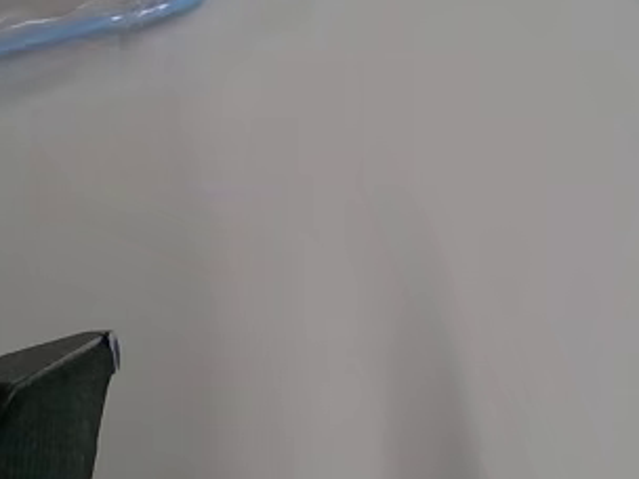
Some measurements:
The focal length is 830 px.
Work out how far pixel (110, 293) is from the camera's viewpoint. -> approx. 18.1 cm
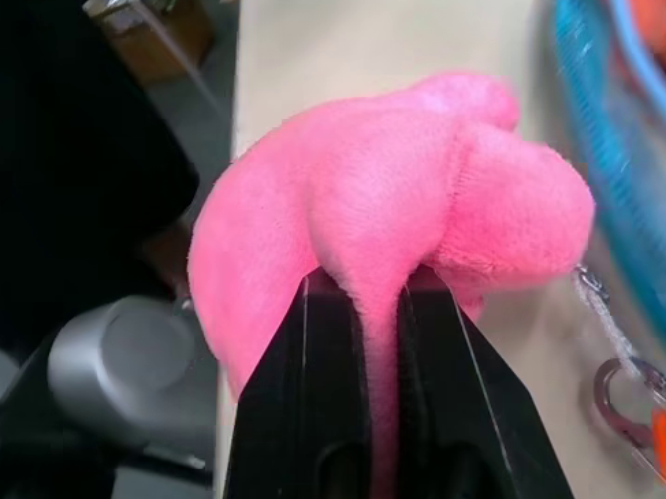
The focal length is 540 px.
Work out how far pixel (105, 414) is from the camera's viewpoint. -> approx. 31.7 cm
